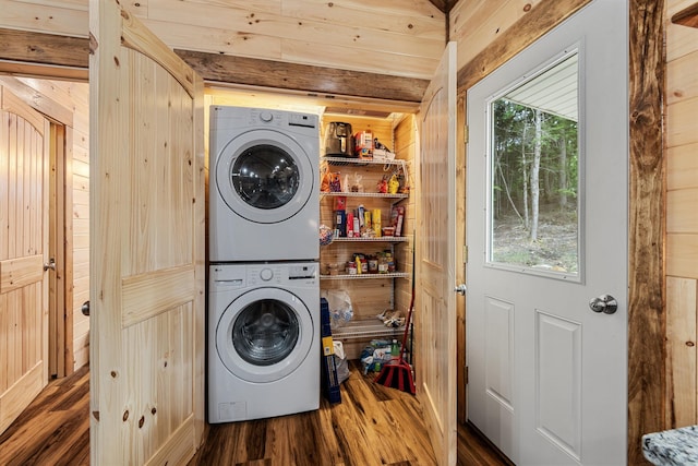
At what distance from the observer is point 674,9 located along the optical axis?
0.90 m

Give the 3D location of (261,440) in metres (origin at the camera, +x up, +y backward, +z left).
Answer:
(-1.15, -1.73, 0.49)

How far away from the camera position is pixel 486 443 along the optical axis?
65.4 inches

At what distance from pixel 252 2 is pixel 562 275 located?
210cm

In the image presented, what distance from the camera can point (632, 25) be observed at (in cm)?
99

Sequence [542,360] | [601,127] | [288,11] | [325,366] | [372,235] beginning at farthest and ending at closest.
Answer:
[372,235], [325,366], [288,11], [542,360], [601,127]

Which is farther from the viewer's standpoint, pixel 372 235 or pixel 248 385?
pixel 372 235

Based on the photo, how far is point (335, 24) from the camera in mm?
1886

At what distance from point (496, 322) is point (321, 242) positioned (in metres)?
1.40

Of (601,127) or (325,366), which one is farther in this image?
(325,366)

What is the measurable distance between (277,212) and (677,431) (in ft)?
5.81

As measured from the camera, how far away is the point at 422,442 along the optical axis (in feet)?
5.63

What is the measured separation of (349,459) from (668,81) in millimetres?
1974

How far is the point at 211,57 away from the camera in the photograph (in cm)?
172

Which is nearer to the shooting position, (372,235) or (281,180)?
(281,180)

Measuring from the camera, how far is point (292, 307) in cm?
192

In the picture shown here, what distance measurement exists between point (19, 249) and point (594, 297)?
10.2 ft

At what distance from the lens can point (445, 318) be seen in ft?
4.47

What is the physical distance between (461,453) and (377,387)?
2.60ft

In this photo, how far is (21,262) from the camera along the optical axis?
198 centimetres

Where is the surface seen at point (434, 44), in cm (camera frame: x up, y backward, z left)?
(124, -204, -56)

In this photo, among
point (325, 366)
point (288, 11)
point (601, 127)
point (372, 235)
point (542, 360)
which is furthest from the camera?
point (372, 235)

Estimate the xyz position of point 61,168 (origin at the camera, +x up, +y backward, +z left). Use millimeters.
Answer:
(497, -2404, 2219)
